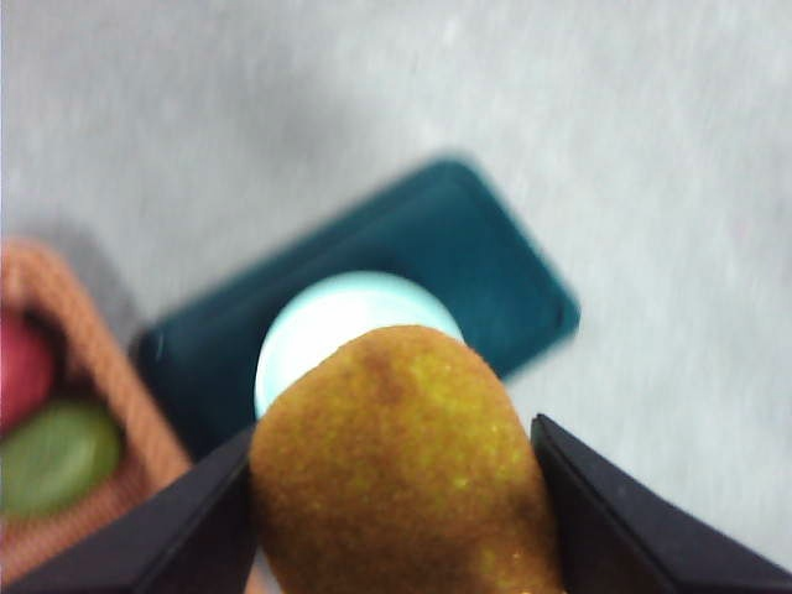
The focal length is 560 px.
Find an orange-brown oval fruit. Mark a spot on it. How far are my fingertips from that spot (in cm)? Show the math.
Where the fingertips would meet: pixel (409, 432), depth ~ 12.3 cm
Orange-brown oval fruit: pixel (402, 475), depth ~ 9.2 cm
Ahead = object depth - fingertip depth = 9.2 - 12.3 = -3.1 cm
Right of the fingertips ~ -0.1 cm
Down from the fingertips ~ -0.1 cm
Total distance = sqrt(ahead**2 + right**2 + down**2) = sqrt((-3.1)**2 + (-0.1)**2 + (-0.1)**2) = 3.1 cm
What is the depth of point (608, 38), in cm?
45.2
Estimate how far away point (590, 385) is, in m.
0.393
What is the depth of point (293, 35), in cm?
43.1
